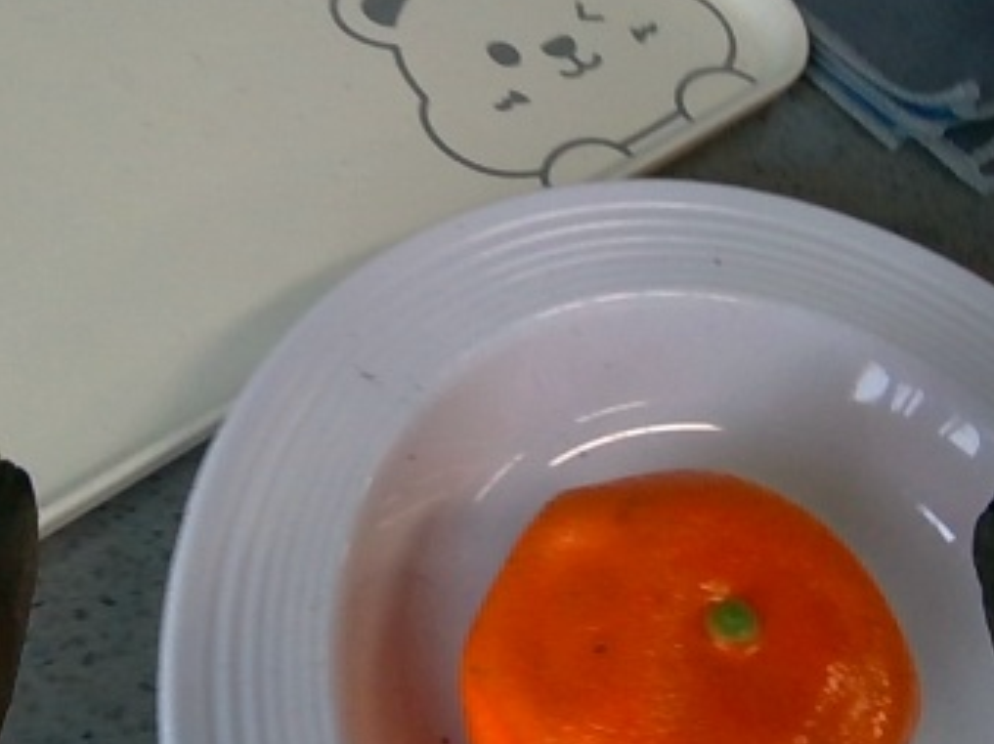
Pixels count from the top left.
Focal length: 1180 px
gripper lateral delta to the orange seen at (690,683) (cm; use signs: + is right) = 3.6
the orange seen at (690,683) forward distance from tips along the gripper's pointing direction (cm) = 4.2
